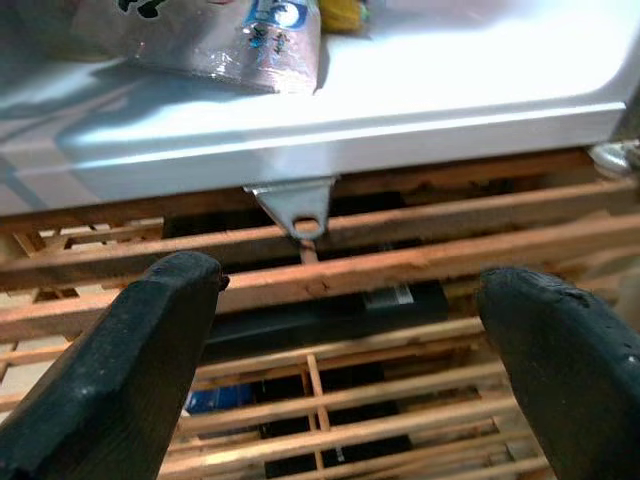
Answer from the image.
The surface at <346, 282> is at a depth of 17 centimeters.
Along the camera's viewing axis, the surface at <292, 453> is 29 centimeters out.
Of the surface at <545, 378> and the surface at <248, 57>, the one farther from the camera is the surface at <248, 57>.
The camera is separated from the surface at <368, 387> by 33 centimeters.
The surface at <580, 57> has a depth from the camera of 21 centimeters.
